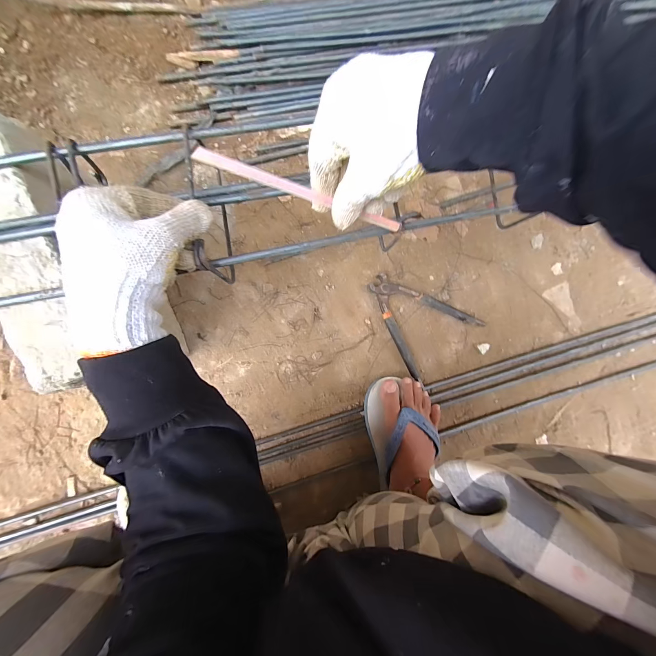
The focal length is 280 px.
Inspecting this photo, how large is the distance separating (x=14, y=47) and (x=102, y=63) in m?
0.129

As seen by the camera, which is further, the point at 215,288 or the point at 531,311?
the point at 531,311

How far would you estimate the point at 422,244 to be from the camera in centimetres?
50.8

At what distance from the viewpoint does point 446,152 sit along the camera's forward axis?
0.504 feet

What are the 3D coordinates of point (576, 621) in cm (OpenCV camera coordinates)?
(11.4, 13.5, 12.9)

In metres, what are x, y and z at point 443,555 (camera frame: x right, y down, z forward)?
(0.082, 0.163, 0.202)

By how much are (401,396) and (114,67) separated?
696 millimetres

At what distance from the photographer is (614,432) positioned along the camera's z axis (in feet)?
1.711

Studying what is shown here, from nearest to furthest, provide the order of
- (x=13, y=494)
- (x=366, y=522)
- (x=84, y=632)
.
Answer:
(x=84, y=632) → (x=366, y=522) → (x=13, y=494)

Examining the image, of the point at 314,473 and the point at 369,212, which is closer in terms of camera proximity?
the point at 369,212

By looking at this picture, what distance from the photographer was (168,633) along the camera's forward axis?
15.0 centimetres

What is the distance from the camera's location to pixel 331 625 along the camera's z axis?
0.512 feet

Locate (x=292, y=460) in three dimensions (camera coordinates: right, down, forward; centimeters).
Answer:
(-5.9, 21.8, 46.3)

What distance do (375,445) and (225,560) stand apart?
30.0cm

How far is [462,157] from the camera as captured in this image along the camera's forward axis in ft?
0.500

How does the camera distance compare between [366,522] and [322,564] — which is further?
[366,522]

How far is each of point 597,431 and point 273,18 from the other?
3.022ft

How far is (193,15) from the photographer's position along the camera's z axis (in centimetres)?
47.0

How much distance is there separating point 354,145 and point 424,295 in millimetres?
338

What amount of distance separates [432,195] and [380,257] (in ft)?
0.497

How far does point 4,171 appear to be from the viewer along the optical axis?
25.3 centimetres

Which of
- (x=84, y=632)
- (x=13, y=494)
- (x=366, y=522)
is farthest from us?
(x=13, y=494)

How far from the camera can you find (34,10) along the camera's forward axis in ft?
1.461
